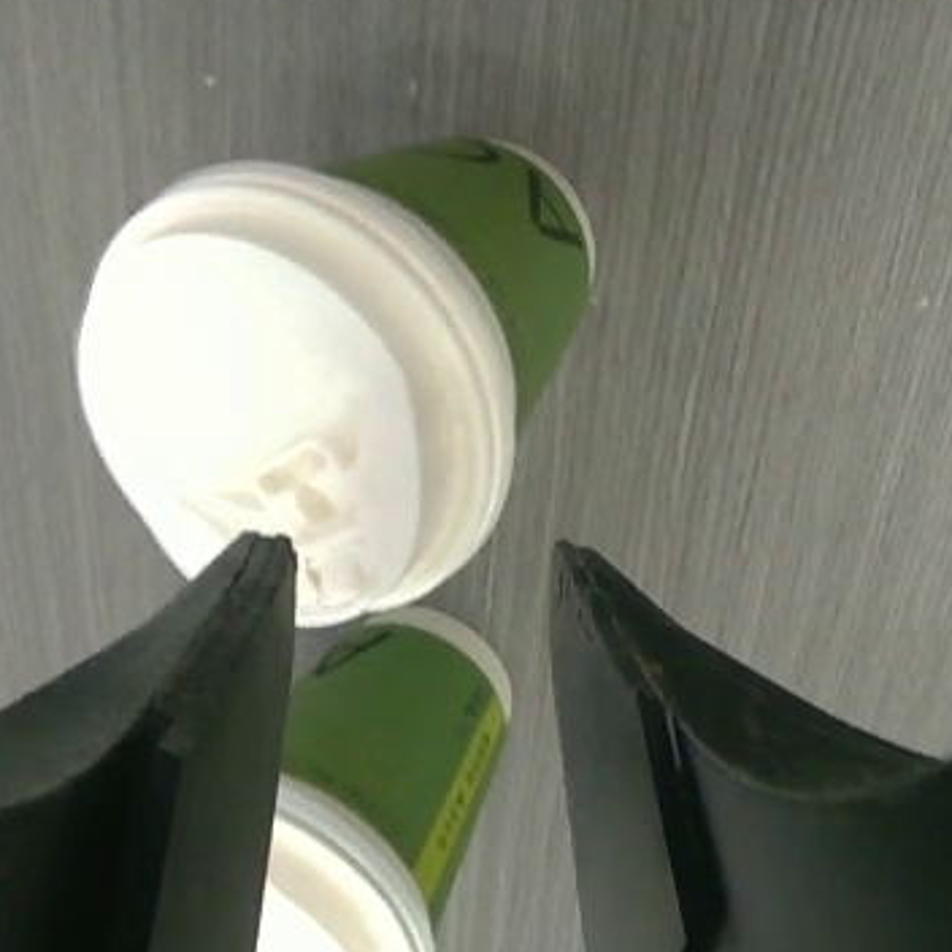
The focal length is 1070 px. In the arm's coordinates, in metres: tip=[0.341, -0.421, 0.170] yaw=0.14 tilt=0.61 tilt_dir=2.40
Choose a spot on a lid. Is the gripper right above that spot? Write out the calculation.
Lid: pixel (244, 401)
Going straight down, the gripper lands at: (666, 272)
Error right in the picture ≈ -0.051 m
Error up in the picture ≈ 0.001 m
Picture right, in the arm's axes = (cos(yaw), sin(yaw)) = (cos(0.14), sin(0.14)) = (0.990, 0.140)
Picture up, in the arm's axes = (-sin(yaw), cos(yaw)) = (-0.140, 0.990)
Move = error right × picture right + error up × picture up = -0.051 × (0.990, 0.140) + 0.001 × (-0.140, 0.990) = (-0.051, -0.006) m
Target = tip + move = (0.341, -0.421) + (-0.051, -0.006) = (0.290, -0.427) m
Length of the move = √((-0.051)² + (-0.006)²) = 0.051 m
Lined up (within 0.02 m)? 0.051 ≥ 0.02, so no
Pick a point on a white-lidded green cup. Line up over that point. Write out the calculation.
White-lidded green cup: pixel (396, 731)
Going straight down, the gripper lands at: (666, 272)
Error right in the picture ≈ -0.053 m
Error up in the picture ≈ -0.124 m
Picture right, in the arm's axes = (cos(yaw), sin(yaw)) = (cos(0.14), sin(0.14)) = (0.990, 0.140)
Picture up, in the arm's axes = (-sin(yaw), cos(yaw)) = (-0.140, 0.990)
Move = error right × picture right + error up × picture up = -0.053 × (0.990, 0.140) + (-0.124) × (-0.140, 0.990) = (-0.035, -0.130) m
Target = tip + move = (0.341, -0.421) + (-0.035, -0.130) = (0.306, -0.551) m
Length of the move = √((-0.035)² + (-0.130)²) = 0.135 m
Already lined up (within 0.02 m)? 0.135 ≥ 0.02, so no
